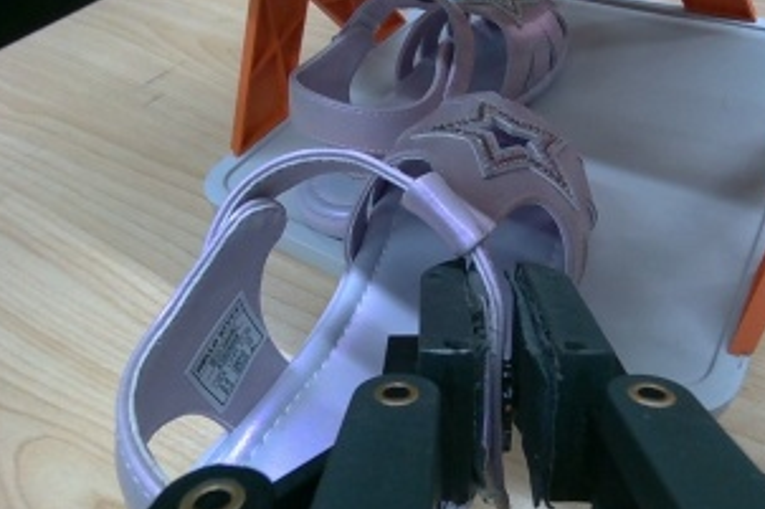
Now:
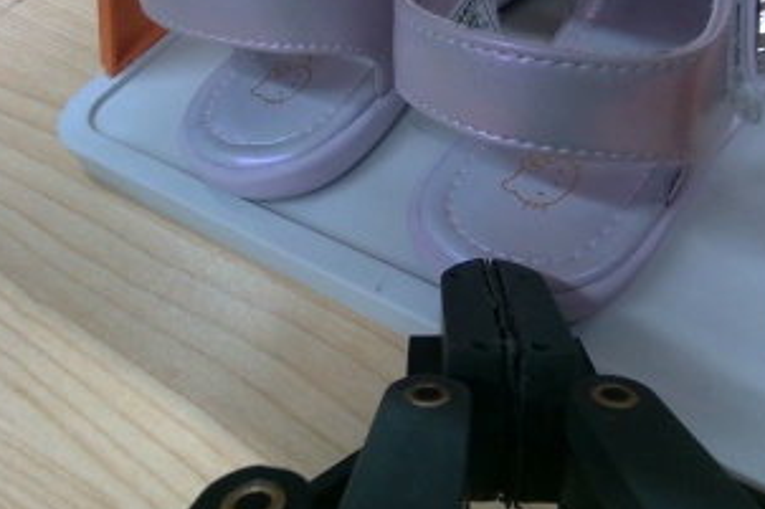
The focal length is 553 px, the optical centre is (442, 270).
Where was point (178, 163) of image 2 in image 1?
[288, 214]
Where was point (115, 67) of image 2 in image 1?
[240, 150]
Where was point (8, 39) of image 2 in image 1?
[151, 125]
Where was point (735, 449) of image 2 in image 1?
hidden
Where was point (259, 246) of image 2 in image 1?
[345, 267]
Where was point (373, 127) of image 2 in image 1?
hidden
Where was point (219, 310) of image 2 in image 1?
[316, 307]
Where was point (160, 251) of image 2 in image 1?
[274, 271]
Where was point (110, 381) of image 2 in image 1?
hidden
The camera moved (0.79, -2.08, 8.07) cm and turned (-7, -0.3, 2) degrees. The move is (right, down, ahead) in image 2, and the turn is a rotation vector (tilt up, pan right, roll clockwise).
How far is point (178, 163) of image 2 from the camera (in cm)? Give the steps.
In image 1: (288, 214)
Lens distortion: small
With the camera's turn undone = (288, 214) rotated by (7, 0.3, -2) degrees = (285, 150)
Shift in x = 285 − 178 = 107 px
Pixels from centre = 285 − 442 = -157 px
Depth = (focal length × move right − pixels from centre × move ahead) ÷ shift = (553 × 0.79 − (-157) × 8.07) ÷ 107 = (436.87 − (-1266.99)) ÷ 107 = 1703.86 ÷ 107 = 15.9 cm
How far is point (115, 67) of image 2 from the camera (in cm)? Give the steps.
In image 1: (240, 150)
Lens distortion: small
With the camera's turn undone = (240, 150) rotated by (7, 0.3, -2) degrees = (231, 85)
Shift in x = 231 − 115 = 116 px
Pixels from centre = 231 − 442 = -211 px
Depth = (focal length × move right − pixels from centre × move ahead) ÷ shift = (553 × 0.79 − (-211) × 8.07) ÷ 116 = (436.87 − (-1702.77)) ÷ 116 = 2139.64 ÷ 116 = 18.4 cm
